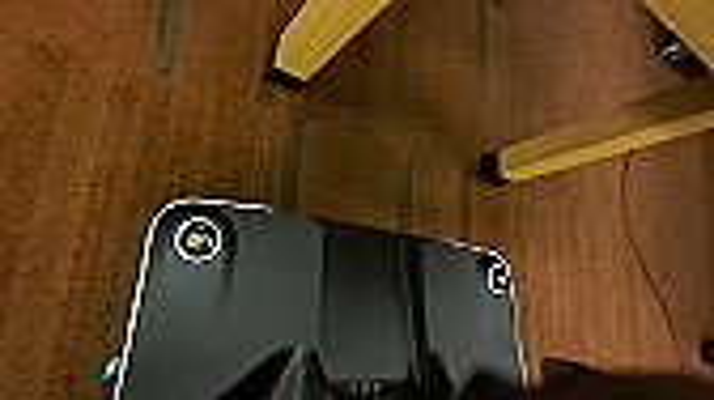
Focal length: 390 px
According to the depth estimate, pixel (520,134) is 134.0 cm from the camera.
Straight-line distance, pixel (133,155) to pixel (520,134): 117.2 cm.
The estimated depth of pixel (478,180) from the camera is 119.3 cm.
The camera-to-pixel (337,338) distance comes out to 56.3 cm.
